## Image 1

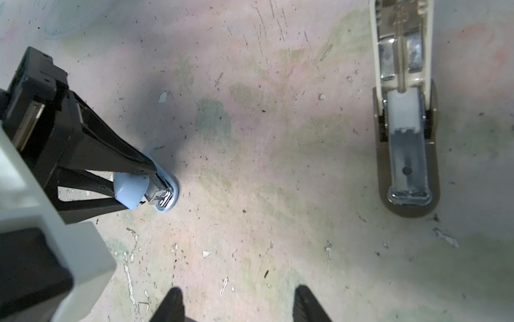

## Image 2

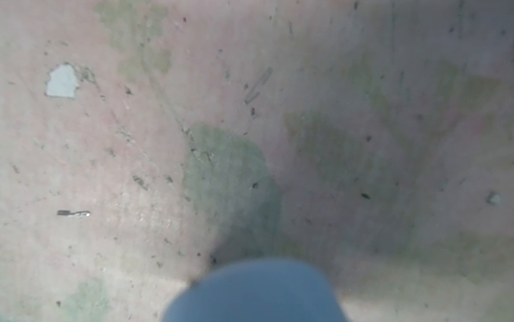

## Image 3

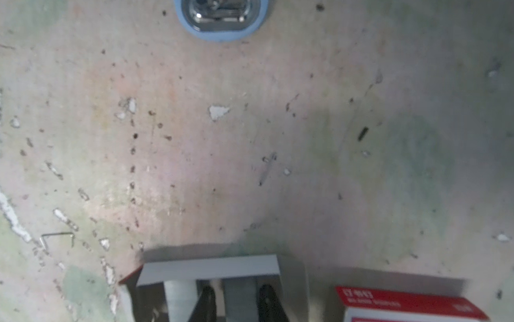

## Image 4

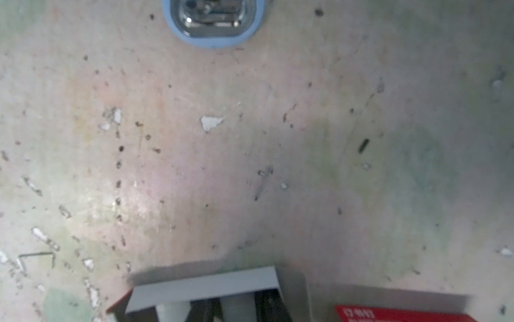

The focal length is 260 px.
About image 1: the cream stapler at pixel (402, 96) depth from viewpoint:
5.7 inches
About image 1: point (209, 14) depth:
9.1 inches
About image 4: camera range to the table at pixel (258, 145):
3.4 inches
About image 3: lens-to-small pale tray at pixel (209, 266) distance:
3.9 inches
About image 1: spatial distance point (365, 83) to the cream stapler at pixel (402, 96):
1.2 inches
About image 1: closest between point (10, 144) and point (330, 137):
point (10, 144)
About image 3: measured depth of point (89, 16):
3.1 inches
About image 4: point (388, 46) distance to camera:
3.3 inches
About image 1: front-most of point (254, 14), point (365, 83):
point (365, 83)
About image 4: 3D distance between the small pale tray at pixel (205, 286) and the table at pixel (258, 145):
1.9 inches
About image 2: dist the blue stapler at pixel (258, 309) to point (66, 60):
3.7 inches
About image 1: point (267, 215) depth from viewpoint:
7.4 inches
